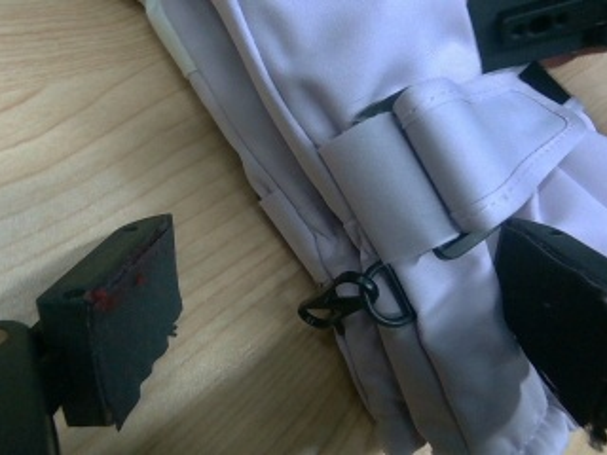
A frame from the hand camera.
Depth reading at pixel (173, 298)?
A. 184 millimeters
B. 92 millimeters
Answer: B.
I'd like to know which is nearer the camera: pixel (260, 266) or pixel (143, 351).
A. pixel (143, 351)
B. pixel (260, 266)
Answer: A.
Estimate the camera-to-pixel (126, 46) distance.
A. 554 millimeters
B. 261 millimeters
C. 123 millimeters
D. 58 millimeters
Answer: C.
